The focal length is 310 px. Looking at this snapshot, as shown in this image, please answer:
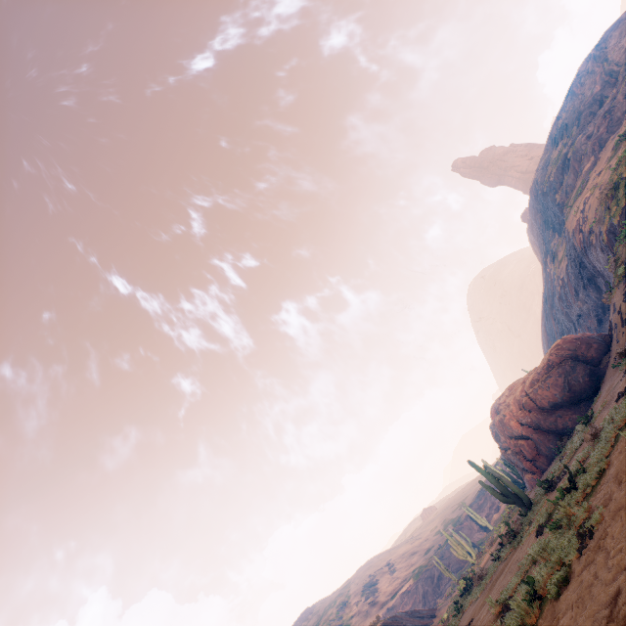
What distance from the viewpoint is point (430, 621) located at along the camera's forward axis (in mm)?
27625

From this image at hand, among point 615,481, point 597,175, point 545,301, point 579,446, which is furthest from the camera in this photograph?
point 545,301

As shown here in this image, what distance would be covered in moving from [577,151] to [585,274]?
21.2m

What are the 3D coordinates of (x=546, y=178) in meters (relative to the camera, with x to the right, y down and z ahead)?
(42.34, -24.41, 56.81)

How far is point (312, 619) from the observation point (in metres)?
67.3

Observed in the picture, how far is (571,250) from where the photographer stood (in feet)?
118

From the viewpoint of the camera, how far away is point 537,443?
21094mm

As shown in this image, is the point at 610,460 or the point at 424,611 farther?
the point at 424,611

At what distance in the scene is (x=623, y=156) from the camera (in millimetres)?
23594

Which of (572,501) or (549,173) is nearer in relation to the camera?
(572,501)

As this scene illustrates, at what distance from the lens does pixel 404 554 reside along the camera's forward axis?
64875mm

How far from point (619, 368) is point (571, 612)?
15816 millimetres

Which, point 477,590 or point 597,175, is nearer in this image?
point 477,590

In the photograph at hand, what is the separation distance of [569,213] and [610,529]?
47.5 meters

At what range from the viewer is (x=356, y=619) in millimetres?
53625

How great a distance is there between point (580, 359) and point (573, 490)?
626 inches

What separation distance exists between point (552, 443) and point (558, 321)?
1521 inches

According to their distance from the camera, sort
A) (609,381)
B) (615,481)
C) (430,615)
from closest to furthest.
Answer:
(615,481), (609,381), (430,615)

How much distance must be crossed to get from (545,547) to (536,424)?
18427 mm

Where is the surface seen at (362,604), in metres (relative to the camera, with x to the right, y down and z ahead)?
(8.89, 52.56, 56.34)

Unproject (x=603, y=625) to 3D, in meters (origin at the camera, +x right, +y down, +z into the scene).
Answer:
(3.01, 3.24, 3.25)

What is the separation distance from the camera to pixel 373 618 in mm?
50250

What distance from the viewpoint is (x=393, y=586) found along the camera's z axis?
55.3 metres
